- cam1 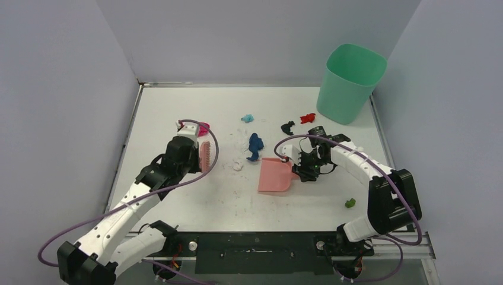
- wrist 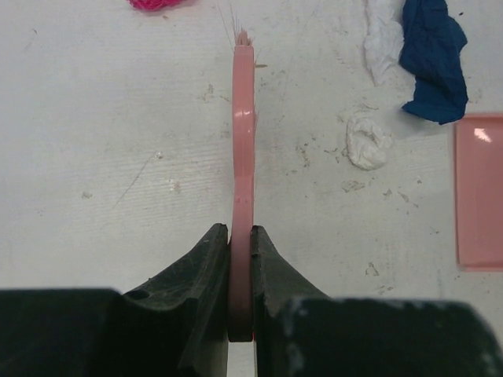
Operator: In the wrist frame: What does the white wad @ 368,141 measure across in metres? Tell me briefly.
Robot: 0.046 m
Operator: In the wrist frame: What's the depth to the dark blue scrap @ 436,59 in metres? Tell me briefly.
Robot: 0.304 m.
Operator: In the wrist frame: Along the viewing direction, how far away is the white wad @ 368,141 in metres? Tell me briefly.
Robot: About 0.309 m.
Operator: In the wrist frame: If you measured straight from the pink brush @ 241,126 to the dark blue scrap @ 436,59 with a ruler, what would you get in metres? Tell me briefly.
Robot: Looks like 0.255 m.
